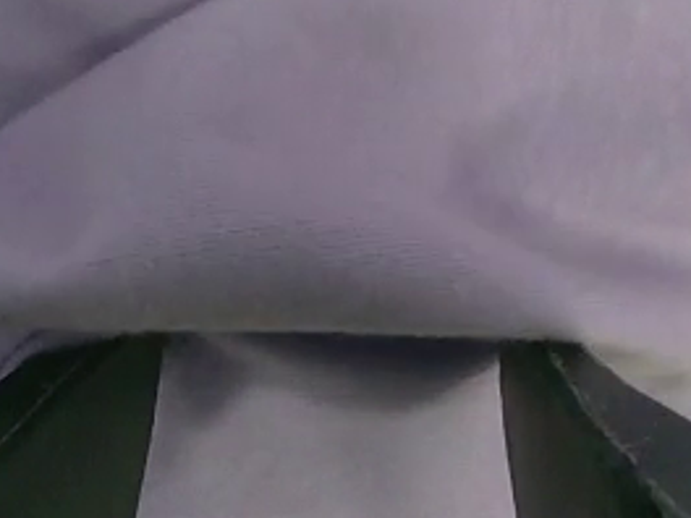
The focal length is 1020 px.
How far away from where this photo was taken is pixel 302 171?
12.9cm

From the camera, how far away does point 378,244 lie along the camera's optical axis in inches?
5.15

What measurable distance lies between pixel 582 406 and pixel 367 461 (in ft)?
0.213

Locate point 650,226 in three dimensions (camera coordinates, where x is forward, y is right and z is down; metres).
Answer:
(0.142, 0.043, -0.005)

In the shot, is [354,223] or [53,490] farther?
[354,223]

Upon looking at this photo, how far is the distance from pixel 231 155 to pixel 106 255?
0.064 feet

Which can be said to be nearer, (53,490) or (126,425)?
(53,490)

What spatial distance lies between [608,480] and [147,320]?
0.214 ft

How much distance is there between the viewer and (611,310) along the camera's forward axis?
0.142 m

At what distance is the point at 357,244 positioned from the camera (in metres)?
0.130

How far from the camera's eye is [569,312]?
13.7cm

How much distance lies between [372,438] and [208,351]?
0.098 ft

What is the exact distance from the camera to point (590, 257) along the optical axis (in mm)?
141

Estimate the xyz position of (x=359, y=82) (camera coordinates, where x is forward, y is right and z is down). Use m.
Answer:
(0.130, 0.002, -0.023)

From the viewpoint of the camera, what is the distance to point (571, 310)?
0.138m

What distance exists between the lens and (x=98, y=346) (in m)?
0.124

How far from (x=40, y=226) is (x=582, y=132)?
72 millimetres

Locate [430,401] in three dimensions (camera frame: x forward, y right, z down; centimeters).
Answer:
(15.9, 1.3, 2.1)

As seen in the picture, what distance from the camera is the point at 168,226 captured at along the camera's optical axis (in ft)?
0.415
